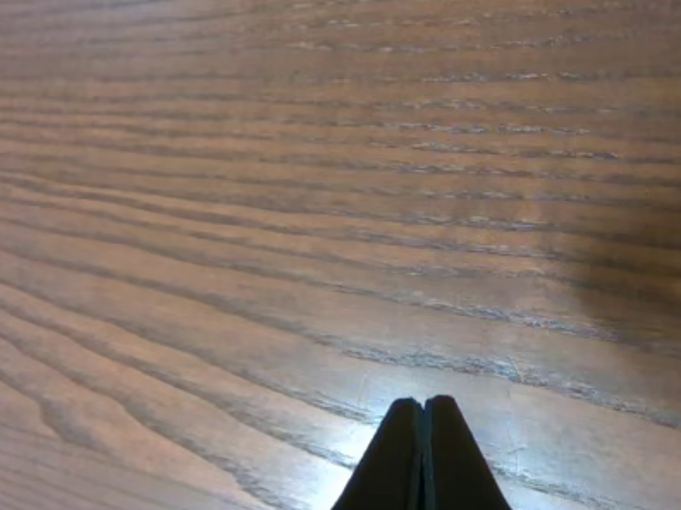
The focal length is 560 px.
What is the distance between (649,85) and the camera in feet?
0.39

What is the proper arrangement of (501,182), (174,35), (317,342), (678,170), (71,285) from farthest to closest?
(71,285) → (174,35) → (317,342) → (501,182) → (678,170)

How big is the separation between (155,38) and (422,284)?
0.424 ft

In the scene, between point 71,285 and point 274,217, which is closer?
point 274,217

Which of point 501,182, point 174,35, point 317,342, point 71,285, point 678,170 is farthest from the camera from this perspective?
point 71,285

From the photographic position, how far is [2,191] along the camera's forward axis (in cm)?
24.1

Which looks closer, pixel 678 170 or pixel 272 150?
pixel 678 170

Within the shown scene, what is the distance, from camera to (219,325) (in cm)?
18.4

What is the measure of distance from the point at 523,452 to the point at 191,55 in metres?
0.16

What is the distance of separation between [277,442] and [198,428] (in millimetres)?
31

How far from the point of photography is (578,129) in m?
0.13

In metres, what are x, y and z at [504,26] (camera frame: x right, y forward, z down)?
(0.042, 0.138, -0.059)

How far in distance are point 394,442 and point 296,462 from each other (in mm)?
102

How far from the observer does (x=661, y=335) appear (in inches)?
4.67

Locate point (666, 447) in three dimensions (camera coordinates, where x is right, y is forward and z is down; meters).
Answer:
(0.074, 0.118, 0.044)

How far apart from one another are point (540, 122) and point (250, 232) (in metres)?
0.09

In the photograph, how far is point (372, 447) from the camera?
75 millimetres

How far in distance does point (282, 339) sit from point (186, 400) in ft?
0.14

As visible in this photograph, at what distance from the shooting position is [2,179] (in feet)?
0.79

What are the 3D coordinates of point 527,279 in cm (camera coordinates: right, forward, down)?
(4.7, 13.5, 0.6)

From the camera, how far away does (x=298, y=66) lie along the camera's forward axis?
17.0cm

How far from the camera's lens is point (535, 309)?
13.3 cm

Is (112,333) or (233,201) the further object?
(112,333)
